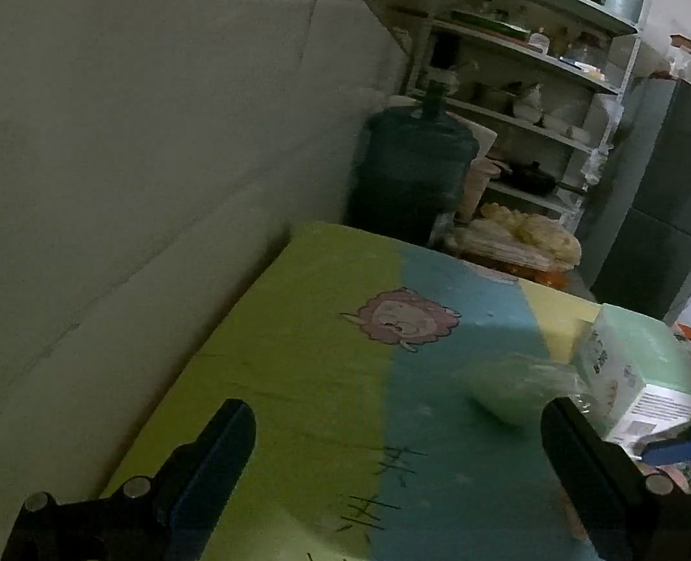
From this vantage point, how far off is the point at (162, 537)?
Approx. 6.1 cm
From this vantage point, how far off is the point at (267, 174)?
Approx. 31.3 cm
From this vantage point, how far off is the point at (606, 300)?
Approx. 181.1 cm
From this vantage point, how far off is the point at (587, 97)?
Approx. 173.0 cm
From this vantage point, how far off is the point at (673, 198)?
Approx. 145.3 cm
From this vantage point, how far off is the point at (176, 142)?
Approx. 17.0 cm
